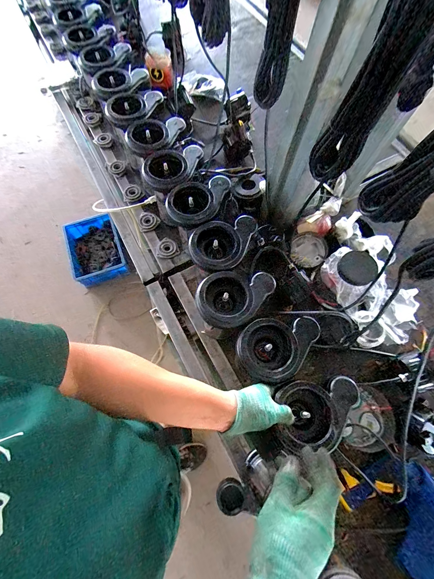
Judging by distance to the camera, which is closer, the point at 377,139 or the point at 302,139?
the point at 302,139

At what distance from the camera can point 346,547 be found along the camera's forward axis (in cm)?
50.9

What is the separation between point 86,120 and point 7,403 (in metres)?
1.049

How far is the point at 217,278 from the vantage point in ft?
1.698

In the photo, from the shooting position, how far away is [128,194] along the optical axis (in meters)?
0.809

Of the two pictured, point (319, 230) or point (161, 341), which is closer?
point (319, 230)

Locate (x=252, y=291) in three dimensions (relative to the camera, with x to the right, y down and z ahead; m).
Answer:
(0.074, 0.004, 0.515)

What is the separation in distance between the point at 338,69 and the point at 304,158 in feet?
0.516

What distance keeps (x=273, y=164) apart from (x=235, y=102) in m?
0.466

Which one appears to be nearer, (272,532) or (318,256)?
(272,532)

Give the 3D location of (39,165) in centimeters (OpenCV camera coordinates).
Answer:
(-120.0, -83.7, 169.1)

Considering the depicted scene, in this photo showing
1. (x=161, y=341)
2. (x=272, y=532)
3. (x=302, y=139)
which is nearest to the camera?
(x=272, y=532)

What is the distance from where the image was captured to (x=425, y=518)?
468mm

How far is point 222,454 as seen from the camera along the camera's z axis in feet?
4.029

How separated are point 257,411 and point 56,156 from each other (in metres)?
2.122

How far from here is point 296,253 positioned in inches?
29.50

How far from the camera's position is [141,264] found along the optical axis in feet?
2.433

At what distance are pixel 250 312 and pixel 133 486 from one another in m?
0.320

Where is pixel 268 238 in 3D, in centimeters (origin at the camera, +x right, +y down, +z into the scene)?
(13.7, -13.5, 66.3)

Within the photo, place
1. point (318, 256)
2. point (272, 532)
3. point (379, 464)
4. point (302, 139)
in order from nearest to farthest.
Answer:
point (272, 532)
point (302, 139)
point (379, 464)
point (318, 256)

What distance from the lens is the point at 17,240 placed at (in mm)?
1589

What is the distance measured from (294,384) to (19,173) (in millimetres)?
2137

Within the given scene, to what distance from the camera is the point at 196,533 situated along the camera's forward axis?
1.091m
